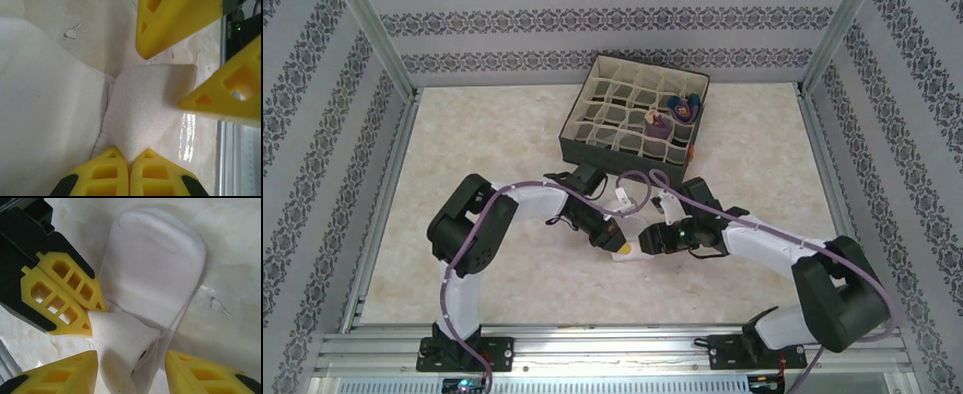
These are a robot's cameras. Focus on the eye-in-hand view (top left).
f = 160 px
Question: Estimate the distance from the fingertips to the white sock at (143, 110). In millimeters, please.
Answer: Something like 32 mm.

